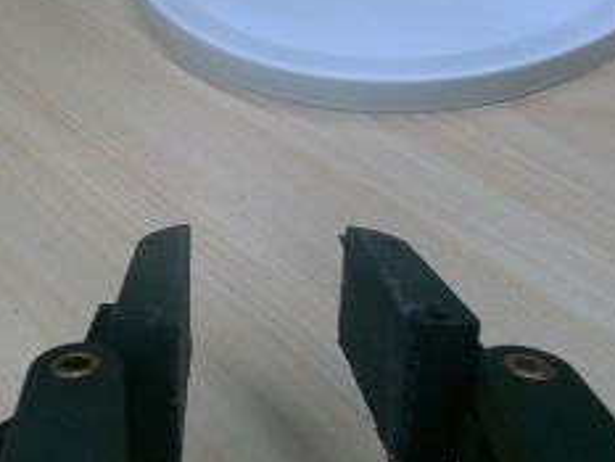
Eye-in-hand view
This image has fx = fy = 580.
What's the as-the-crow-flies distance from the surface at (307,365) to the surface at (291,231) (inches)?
1.5

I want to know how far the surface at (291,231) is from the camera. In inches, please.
6.4

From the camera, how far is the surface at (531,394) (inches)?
2.7

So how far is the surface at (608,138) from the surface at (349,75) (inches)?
3.0

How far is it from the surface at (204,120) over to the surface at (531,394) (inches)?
5.6

